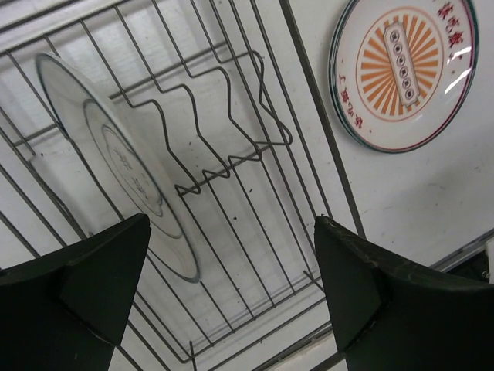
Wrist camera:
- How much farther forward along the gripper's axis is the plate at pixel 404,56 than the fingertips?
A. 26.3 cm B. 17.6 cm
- A
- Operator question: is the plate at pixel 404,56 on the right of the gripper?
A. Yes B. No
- A
